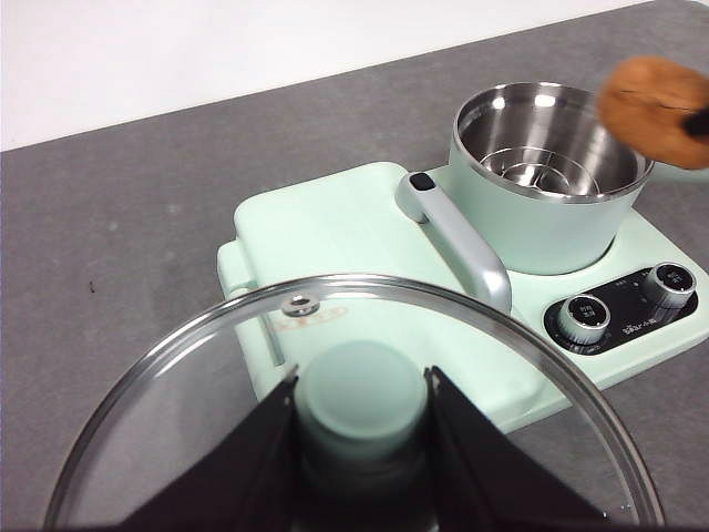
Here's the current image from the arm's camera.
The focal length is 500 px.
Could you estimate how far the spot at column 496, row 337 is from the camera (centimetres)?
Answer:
18.6 centimetres
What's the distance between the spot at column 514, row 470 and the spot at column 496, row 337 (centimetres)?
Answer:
11.2 centimetres
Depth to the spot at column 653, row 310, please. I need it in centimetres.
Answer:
39.6 centimetres
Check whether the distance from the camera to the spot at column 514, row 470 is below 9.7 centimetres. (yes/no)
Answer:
yes
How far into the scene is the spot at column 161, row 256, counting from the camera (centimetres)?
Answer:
51.7 centimetres
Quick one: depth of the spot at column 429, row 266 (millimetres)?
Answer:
387 millimetres
